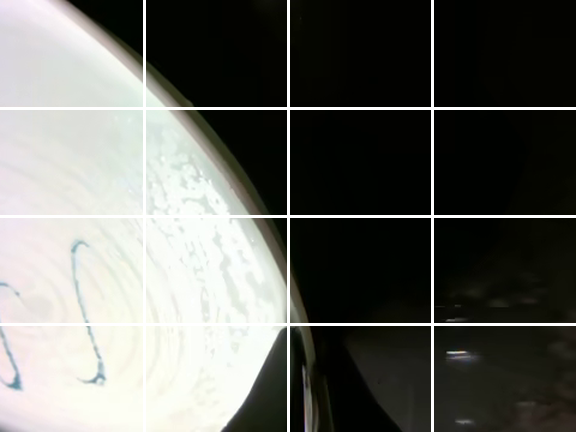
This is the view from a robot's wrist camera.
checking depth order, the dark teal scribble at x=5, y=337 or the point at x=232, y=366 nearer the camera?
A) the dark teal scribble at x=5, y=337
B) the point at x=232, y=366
B)
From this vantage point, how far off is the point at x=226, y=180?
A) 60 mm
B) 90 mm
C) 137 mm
B)
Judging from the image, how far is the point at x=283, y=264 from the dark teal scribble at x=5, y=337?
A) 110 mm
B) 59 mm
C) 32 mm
A)
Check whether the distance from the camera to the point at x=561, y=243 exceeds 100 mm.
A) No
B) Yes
A)
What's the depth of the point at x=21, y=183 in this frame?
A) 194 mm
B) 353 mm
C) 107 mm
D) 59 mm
C)
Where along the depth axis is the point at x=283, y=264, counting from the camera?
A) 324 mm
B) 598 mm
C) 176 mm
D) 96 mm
D)
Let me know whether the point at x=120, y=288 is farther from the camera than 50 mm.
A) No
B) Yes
B)
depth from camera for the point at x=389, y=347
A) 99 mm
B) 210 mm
A)
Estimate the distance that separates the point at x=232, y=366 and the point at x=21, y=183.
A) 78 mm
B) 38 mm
A)
